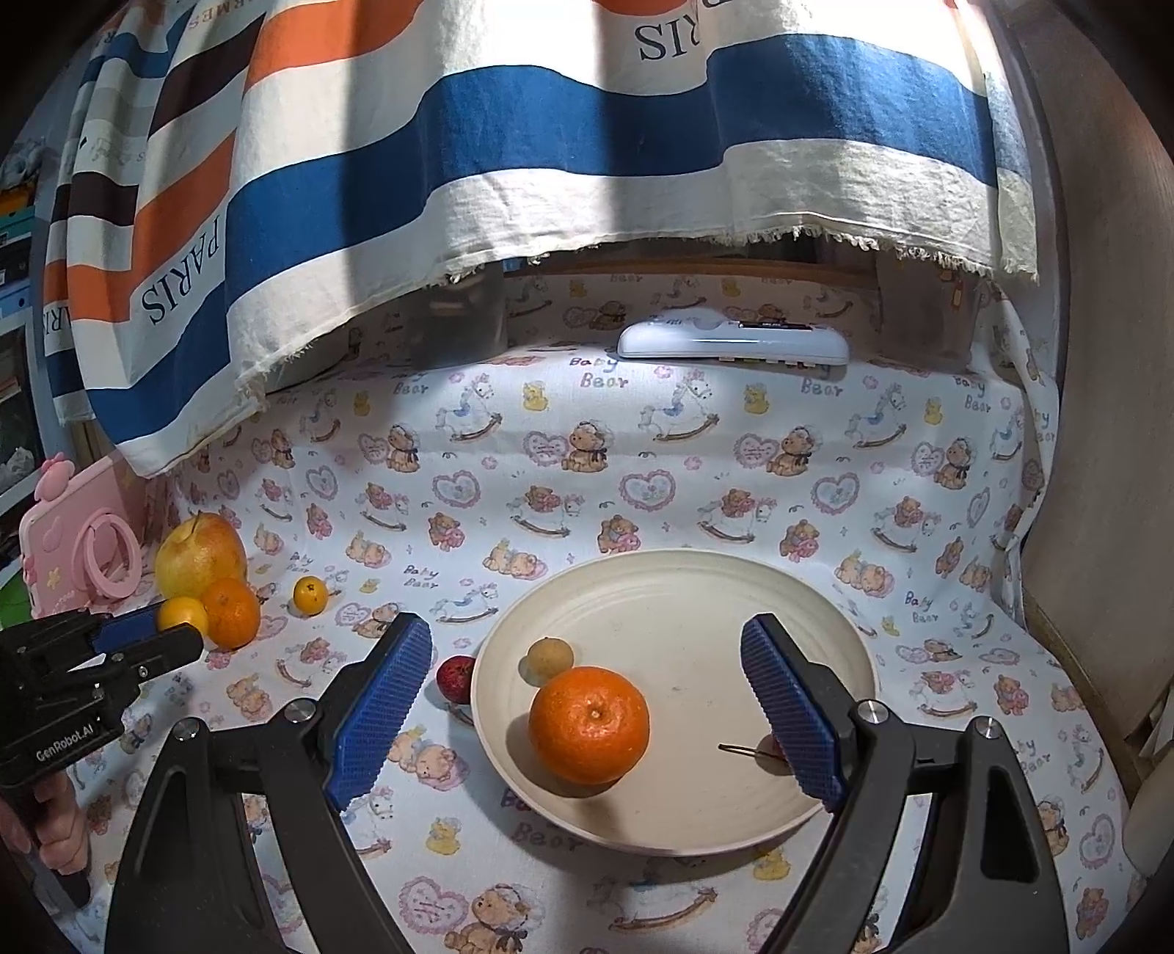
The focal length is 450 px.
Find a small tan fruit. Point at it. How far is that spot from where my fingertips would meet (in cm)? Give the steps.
Where the fingertips would meet: at (590, 619), depth ≈ 12.9 cm
Small tan fruit: at (547, 659), depth ≈ 21.2 cm
Forward = object depth - fingertip depth = 21.2 - 12.9 = 8.3 cm
Right of the fingertips ≈ -2.1 cm
Down from the fingertips ≈ 4.5 cm
Total distance = √(forward² + right² + down²) = √(8.3² + (-2.1)² + 4.5²) = 9.7 cm
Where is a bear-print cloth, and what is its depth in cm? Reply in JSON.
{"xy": [661, 470], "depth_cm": 28.4}
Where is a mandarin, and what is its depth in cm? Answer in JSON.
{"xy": [589, 723], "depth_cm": 15.4}
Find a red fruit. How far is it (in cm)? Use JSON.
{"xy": [456, 677], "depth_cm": 20.4}
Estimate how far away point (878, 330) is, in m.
0.277
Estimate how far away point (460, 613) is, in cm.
28.0
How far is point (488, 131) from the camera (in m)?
0.159
